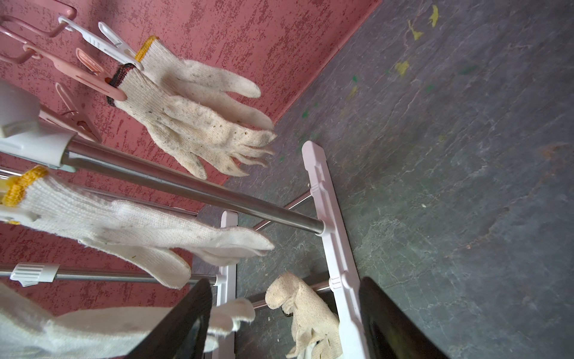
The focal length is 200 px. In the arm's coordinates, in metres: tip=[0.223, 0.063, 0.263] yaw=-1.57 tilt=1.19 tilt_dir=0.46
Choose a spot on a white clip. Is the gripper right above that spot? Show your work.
White clip: at (96, 41)
Spot straight below the gripper: (442, 296)
Gap right in the picture ≈ -0.176 m
Gap up in the picture ≈ 0.249 m
Picture right, in the arm's axes = (cos(yaw), sin(yaw)) = (cos(-1.57), sin(-1.57)) = (0.001, -1.000)
Picture up, in the arm's axes = (-sin(yaw), cos(yaw)) = (1.000, 0.001)
Move = gap right * picture right + gap up * picture up = -0.176 * (0.001, -1.000) + 0.249 * (1.000, 0.001) = (0.249, 0.176) m
New position = tip + move = (0.223, 0.063) + (0.249, 0.176) = (0.472, 0.239) m
Distance to move = sqrt(0.249^2 + 0.176^2) = 0.305 m
Lined up (within 0.02 m)? 0.305 >= 0.02, so no
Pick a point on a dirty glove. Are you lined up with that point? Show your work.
Dirty glove: at (186, 127)
Spot straight below the gripper: (442, 296)
Gap right in the picture ≈ -0.163 m
Gap up in the picture ≈ 0.183 m
Picture right, in the arm's axes = (cos(yaw), sin(yaw)) = (cos(-1.57), sin(-1.57)) = (0.001, -1.000)
Picture up, in the arm's axes = (-sin(yaw), cos(yaw)) = (1.000, 0.001)
Move = gap right * picture right + gap up * picture up = -0.163 * (0.001, -1.000) + 0.183 * (1.000, 0.001) = (0.183, 0.163) m
New position = tip + move = (0.223, 0.063) + (0.183, 0.163) = (0.406, 0.226) m
Distance to move = sqrt(0.183^2 + 0.163^2) = 0.245 m
Lined up (within 0.02 m)? 0.245 >= 0.02, so no
